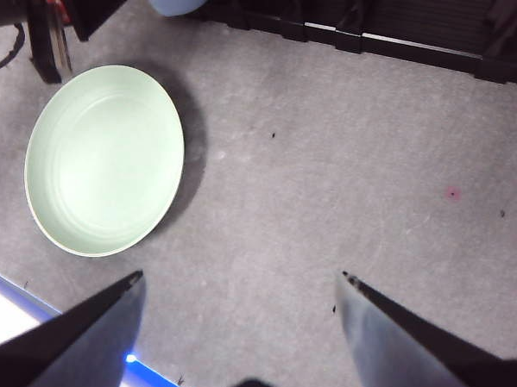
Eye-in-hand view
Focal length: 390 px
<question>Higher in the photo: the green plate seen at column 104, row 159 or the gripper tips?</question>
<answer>The green plate seen at column 104, row 159</answer>
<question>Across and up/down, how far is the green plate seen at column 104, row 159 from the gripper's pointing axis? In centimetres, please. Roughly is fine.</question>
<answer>Left: 16 cm, down: 4 cm</answer>
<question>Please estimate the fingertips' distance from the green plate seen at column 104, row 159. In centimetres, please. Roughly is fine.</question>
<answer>About 35 cm</answer>
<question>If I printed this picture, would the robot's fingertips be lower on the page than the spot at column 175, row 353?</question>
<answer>No</answer>
